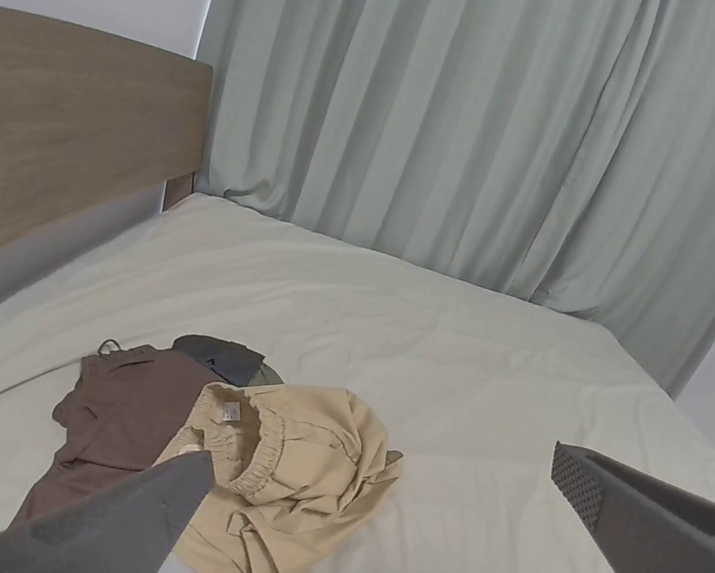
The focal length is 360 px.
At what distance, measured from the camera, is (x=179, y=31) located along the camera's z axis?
954 mm

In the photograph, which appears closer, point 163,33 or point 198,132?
point 163,33

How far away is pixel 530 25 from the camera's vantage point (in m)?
1.064

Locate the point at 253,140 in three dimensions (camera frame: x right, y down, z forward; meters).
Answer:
(-0.383, -0.529, 1.252)

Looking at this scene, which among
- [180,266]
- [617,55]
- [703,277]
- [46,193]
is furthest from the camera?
[703,277]

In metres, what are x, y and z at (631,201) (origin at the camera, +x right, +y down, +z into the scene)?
(1.176, -0.357, 1.300)

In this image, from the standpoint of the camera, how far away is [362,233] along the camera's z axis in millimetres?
1446

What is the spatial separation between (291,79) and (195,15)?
40.7 centimetres

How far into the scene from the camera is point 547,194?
52.85 inches

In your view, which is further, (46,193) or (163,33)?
(163,33)

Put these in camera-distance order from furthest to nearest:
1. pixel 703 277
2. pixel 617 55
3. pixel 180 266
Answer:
1. pixel 703 277
2. pixel 617 55
3. pixel 180 266

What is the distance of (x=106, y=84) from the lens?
64.0 cm

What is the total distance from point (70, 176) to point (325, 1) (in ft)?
3.218

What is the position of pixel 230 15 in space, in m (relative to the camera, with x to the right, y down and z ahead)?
(-0.449, -0.925, 1.038)

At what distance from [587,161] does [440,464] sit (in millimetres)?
1284

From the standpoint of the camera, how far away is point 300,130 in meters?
1.272

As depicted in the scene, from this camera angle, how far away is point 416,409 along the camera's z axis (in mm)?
676

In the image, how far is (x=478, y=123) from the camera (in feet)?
4.059

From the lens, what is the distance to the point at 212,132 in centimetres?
120.6

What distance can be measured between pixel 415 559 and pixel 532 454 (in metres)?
0.355

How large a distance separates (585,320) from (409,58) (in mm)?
1387

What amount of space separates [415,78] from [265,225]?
0.747 metres

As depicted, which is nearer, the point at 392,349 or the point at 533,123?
the point at 392,349
